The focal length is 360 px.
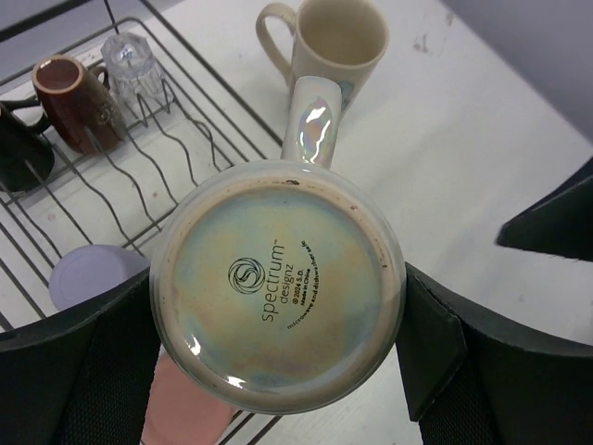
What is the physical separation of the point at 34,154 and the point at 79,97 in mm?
80

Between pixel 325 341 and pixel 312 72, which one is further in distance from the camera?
pixel 312 72

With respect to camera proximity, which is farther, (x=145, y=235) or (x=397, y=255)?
(x=145, y=235)

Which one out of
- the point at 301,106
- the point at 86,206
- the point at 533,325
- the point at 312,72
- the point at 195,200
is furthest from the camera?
the point at 533,325

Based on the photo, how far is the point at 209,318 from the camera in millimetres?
114

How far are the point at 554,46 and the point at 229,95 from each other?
49.3cm

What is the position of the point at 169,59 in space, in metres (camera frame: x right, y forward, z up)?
(-0.172, 0.461, 0.213)

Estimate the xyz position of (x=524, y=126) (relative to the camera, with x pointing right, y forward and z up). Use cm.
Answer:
(33.1, 53.2, 14.7)

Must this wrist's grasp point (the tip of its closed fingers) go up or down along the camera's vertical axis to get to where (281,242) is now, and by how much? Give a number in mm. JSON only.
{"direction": "up", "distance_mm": 19}

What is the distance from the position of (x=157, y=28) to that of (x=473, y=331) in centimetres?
53.8

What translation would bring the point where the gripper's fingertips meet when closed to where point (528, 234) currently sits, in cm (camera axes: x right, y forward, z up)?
(13.6, 5.5, 1.9)

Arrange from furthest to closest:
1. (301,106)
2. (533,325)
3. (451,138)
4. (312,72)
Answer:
(451,138)
(533,325)
(312,72)
(301,106)

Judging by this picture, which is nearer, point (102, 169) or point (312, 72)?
point (312, 72)

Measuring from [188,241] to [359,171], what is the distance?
373mm

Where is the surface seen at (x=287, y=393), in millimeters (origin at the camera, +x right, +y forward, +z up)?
(-5, 114, -53)

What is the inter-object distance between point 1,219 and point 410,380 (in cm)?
43.7

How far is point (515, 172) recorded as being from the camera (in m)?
0.505

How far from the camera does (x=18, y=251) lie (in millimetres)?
368

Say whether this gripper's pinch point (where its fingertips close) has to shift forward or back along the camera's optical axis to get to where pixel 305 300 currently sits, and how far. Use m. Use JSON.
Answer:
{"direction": "back", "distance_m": 0.034}

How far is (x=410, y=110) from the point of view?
19.79 inches

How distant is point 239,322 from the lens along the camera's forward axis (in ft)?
0.374

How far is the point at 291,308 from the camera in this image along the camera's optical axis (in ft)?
0.375

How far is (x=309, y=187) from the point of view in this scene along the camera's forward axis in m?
0.112

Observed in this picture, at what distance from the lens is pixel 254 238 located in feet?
0.369

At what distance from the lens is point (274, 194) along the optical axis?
112 millimetres

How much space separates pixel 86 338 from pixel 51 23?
0.492 meters

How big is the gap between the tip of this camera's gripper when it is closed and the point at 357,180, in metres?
0.329
